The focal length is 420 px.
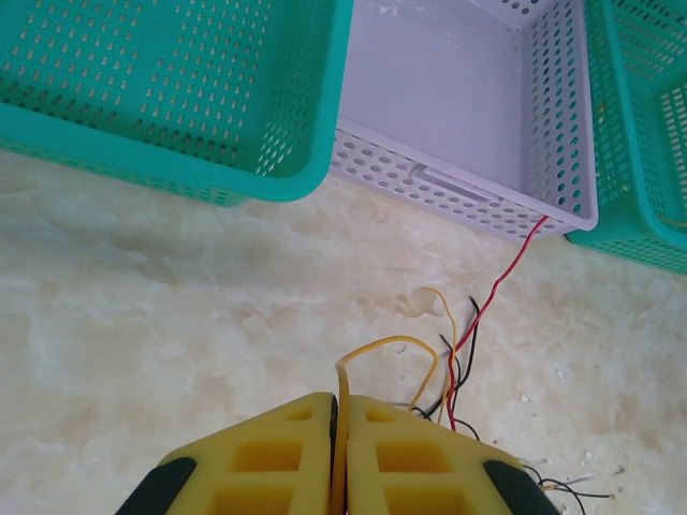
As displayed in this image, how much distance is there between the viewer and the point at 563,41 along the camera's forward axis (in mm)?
449

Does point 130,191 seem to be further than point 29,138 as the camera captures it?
Yes

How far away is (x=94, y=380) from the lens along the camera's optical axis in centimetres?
25.8

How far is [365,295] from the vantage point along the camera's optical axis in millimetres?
343

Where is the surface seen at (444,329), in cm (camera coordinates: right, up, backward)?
(9.3, -5.9, -36.1)

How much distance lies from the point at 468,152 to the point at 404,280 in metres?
0.164

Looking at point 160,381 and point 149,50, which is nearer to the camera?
point 160,381

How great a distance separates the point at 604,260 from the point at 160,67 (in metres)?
0.481

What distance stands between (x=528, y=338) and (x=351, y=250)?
18.9 centimetres

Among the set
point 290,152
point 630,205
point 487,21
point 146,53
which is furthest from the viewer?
point 487,21

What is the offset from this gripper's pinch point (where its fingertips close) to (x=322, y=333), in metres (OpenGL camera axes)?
(-0.011, -0.020, -0.227)

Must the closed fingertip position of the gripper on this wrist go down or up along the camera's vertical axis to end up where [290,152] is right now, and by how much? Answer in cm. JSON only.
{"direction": "up", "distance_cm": 10.3}

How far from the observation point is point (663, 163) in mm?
553

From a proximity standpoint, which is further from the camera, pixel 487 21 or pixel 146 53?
pixel 487 21

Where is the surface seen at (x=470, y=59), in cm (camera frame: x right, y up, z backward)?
(15.3, 22.9, -47.6)

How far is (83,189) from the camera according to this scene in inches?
11.38

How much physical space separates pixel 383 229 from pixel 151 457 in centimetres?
24.2

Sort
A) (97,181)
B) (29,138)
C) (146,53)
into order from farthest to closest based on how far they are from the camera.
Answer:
(146,53)
(97,181)
(29,138)

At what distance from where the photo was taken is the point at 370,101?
40.3cm

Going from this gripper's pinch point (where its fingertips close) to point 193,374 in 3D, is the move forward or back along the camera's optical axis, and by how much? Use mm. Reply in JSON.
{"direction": "forward", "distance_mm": 186}

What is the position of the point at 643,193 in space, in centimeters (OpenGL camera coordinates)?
(25.3, 5.6, -34.4)

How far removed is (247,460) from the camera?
7.1 centimetres

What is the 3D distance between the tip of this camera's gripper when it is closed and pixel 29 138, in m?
0.192

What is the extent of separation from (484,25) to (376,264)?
0.355 meters

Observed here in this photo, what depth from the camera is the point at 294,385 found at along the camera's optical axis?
30.2cm

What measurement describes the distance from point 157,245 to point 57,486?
0.507 ft

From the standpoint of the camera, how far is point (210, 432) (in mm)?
273
